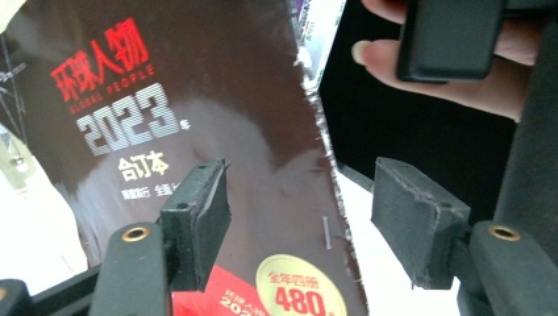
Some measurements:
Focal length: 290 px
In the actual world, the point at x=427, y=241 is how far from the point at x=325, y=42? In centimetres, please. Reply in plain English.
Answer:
~23.1 cm
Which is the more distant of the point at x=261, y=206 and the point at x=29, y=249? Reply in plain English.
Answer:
It would be the point at x=29, y=249.
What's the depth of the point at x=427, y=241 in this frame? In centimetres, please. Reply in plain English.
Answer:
About 7.2 cm from the camera.
